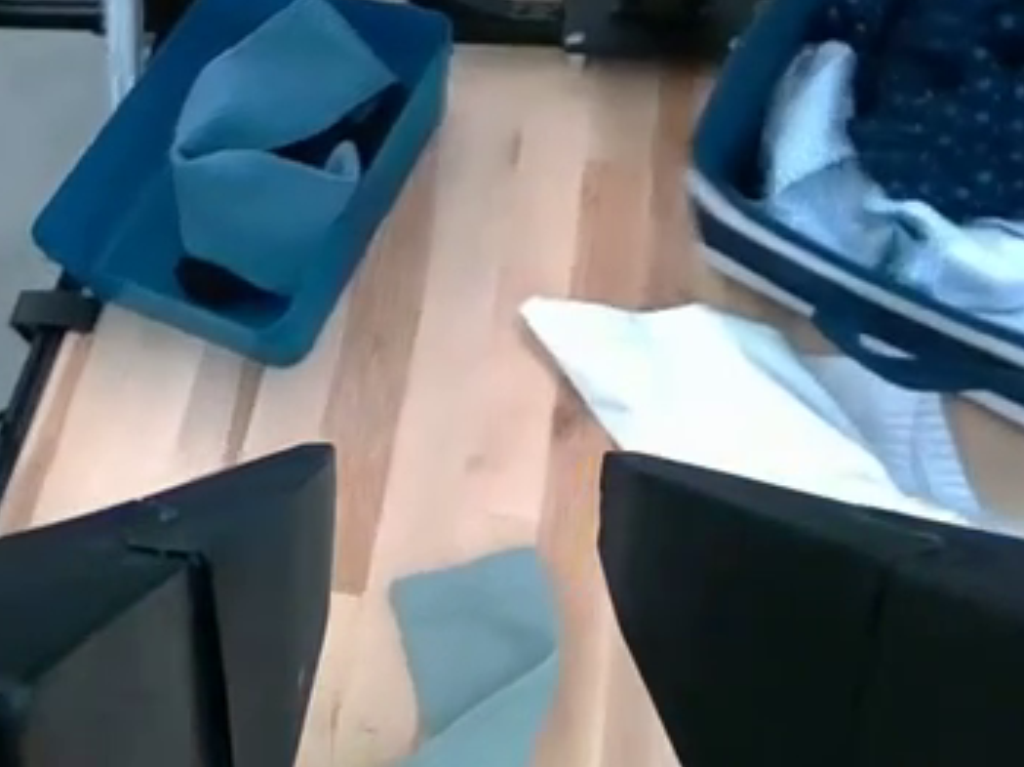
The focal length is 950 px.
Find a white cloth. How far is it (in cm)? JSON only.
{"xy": [706, 396], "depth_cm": 51.9}
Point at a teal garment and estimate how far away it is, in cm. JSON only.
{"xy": [291, 83], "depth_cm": 62.3}
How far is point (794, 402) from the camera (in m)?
0.505
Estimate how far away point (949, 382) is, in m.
0.445
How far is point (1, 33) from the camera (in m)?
2.016
